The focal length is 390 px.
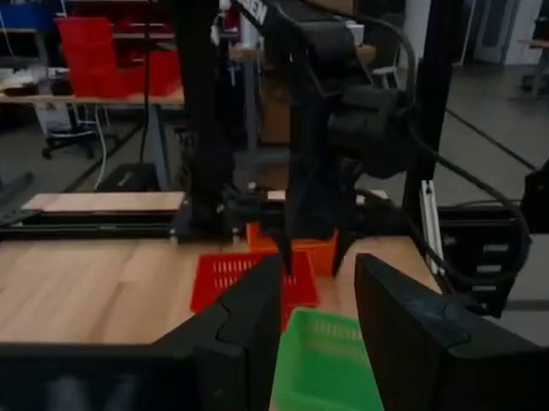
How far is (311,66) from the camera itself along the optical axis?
0.353 m

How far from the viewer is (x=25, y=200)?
2716 millimetres

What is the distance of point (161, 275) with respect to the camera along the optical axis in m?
0.600

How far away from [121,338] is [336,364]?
0.269 metres

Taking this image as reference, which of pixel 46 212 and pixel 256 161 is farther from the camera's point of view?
pixel 256 161

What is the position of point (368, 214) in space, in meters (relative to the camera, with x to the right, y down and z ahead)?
(0.103, 0.010, 0.421)

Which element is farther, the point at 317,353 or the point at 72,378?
the point at 317,353

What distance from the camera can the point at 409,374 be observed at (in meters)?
0.071

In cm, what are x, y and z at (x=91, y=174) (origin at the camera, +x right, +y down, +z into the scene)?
(-144.1, -24.3, 308.3)

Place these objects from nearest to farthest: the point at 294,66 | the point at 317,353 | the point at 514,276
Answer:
1. the point at 294,66
2. the point at 317,353
3. the point at 514,276

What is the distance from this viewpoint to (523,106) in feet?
15.402

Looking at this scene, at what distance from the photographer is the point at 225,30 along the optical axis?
7.119 feet

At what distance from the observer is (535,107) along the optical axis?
462.9cm

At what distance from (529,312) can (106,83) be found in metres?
2.380

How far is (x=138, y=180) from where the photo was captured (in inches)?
98.08

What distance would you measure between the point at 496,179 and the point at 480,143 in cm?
82.5

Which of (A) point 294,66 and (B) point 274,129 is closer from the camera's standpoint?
(A) point 294,66

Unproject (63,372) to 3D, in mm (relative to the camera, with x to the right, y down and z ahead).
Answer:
(-19, 15, 34)

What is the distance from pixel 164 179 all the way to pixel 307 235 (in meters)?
2.397

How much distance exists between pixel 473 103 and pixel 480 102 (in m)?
0.137

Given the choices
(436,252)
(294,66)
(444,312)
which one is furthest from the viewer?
(436,252)

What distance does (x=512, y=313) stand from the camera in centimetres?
174.1

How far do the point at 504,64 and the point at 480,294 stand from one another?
6.293 m
